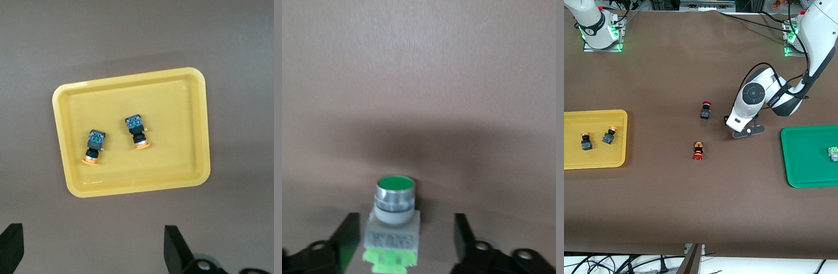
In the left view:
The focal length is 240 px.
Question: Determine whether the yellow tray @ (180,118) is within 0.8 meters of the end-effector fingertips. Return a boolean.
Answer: true

